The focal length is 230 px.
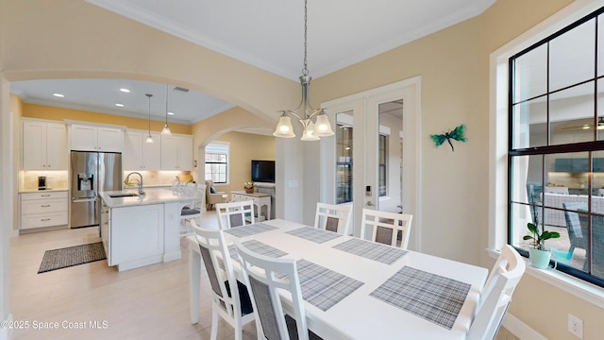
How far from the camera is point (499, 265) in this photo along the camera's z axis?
3.59ft

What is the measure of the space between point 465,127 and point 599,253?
1.29 metres

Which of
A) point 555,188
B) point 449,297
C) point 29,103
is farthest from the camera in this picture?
point 29,103

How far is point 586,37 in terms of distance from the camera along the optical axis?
59.9 inches

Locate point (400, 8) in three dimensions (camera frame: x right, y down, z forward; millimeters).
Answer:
(961, -1577, 2221)

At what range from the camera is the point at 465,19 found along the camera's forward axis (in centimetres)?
226

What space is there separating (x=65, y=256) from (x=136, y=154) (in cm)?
335

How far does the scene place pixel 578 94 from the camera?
1.58 metres

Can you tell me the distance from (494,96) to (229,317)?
2.83m

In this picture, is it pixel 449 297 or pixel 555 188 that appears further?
pixel 555 188

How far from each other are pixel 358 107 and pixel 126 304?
3.60 metres

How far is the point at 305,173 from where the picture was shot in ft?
13.0

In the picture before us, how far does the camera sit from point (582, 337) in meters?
1.45

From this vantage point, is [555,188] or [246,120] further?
[246,120]

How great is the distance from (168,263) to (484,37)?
15.6 feet

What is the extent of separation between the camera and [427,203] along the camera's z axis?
2547 mm

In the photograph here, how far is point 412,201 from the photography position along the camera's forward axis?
8.83ft

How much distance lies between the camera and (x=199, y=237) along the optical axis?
1699mm

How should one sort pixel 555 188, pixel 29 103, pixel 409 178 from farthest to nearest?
1. pixel 29 103
2. pixel 409 178
3. pixel 555 188

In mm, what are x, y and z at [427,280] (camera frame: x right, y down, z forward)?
(689, 607, 1247)

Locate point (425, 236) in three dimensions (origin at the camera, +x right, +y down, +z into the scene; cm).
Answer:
(138, 75, 255)

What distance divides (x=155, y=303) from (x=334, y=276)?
219 cm

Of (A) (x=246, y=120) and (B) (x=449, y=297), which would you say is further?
(A) (x=246, y=120)
